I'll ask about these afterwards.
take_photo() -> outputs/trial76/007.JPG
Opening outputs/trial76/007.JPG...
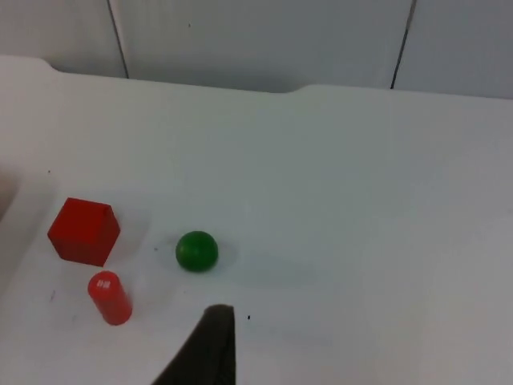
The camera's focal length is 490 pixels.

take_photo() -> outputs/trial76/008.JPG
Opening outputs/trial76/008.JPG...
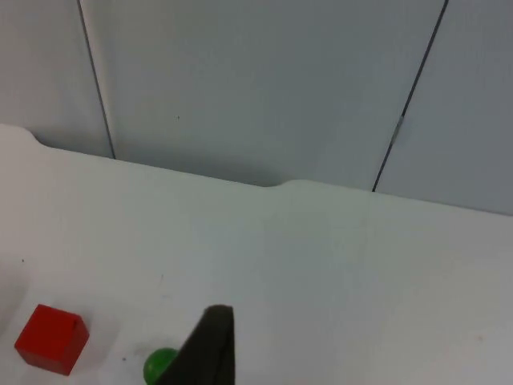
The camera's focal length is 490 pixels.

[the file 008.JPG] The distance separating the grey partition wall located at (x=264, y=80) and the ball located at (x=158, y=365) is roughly 35.2 centimeters.
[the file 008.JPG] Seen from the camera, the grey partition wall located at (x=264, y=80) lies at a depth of 60.6 centimeters.
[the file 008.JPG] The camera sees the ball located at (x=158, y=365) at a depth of 50.0 centimeters.
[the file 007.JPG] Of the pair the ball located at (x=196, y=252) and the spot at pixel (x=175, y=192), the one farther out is the spot at pixel (x=175, y=192).
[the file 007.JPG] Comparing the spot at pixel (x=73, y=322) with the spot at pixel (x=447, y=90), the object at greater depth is the spot at pixel (x=447, y=90).
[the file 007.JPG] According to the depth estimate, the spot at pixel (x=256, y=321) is 49.0 centimeters from the camera.
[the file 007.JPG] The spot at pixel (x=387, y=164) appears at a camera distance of 62.7 centimeters.
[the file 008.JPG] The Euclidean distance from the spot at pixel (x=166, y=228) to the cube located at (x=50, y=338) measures 21.0 centimeters.
